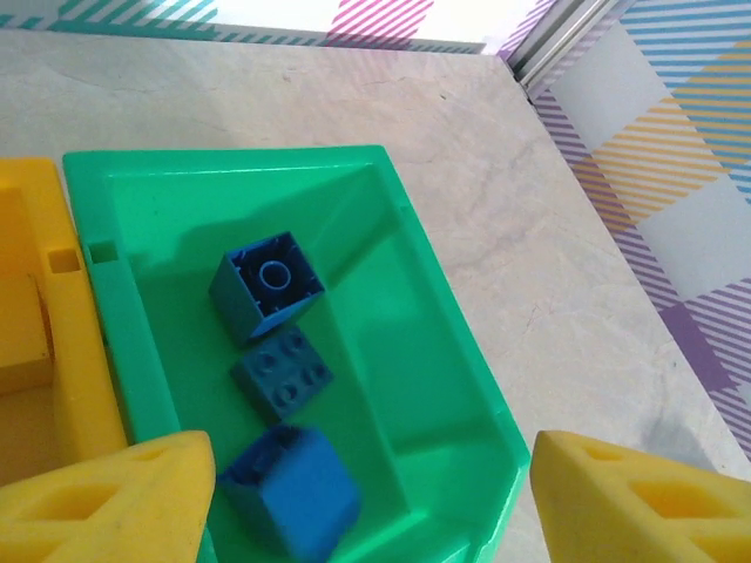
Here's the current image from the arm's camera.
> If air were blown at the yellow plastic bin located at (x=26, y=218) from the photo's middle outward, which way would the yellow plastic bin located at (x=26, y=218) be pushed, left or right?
Left
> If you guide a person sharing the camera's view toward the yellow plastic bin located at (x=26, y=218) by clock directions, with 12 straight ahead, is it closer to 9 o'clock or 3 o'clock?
9 o'clock
